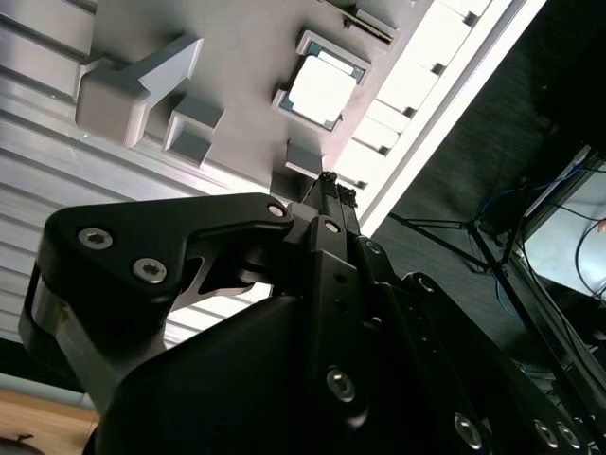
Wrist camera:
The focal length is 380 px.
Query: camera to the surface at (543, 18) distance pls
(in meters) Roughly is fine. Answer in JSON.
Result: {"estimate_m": 1.02}
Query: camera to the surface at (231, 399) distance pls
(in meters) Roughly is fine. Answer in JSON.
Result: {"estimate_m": 0.06}
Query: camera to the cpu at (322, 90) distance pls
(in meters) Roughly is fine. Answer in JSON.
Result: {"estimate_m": 0.29}
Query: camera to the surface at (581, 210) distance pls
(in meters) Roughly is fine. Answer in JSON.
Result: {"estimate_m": 1.20}
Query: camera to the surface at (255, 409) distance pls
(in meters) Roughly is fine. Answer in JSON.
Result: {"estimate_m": 0.06}
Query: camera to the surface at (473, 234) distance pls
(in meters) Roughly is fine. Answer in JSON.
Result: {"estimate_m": 1.24}
